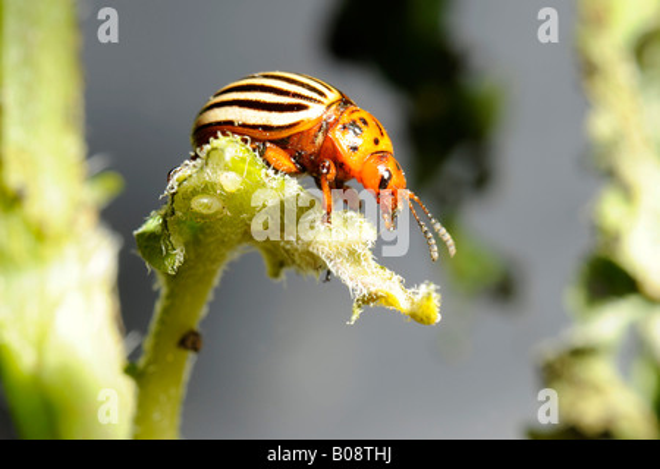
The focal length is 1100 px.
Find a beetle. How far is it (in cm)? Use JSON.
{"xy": [316, 139], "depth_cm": 4.8}
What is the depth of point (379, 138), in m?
0.048
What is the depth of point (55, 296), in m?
0.049
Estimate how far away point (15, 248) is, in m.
0.048
